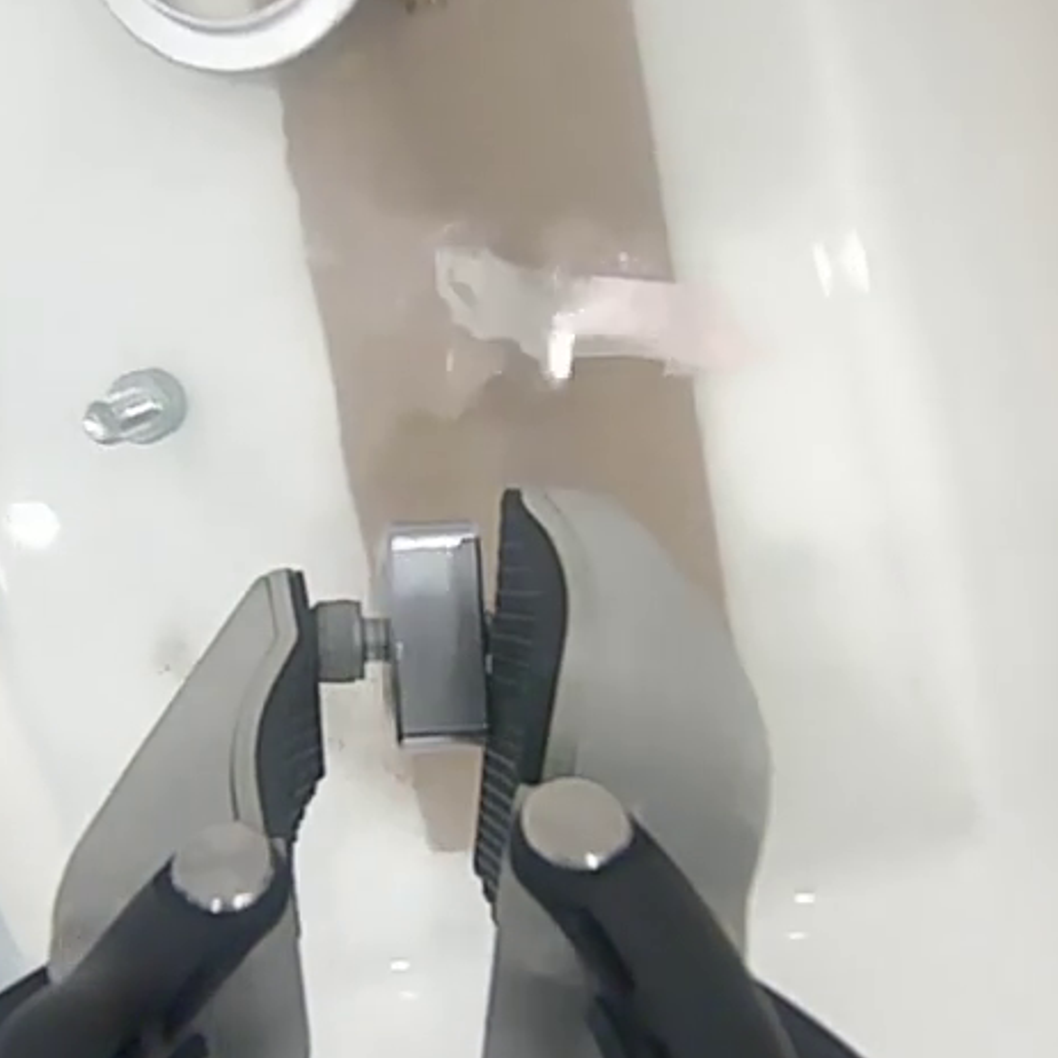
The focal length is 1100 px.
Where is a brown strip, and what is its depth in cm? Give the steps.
Location: (475, 111)
Edge pixels: (282, 97), (633, 27)
Size in pixels = √((633 − 282)² + (97 − 27)²) = 358 px
Real size ≈ 5.6 cm
Distance from the camera = focal length × real size / size in pixels = 1100 × 5.6 / 358 = 17.2 cm
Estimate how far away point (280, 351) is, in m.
0.192
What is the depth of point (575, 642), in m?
0.107
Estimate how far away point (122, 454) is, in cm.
20.3
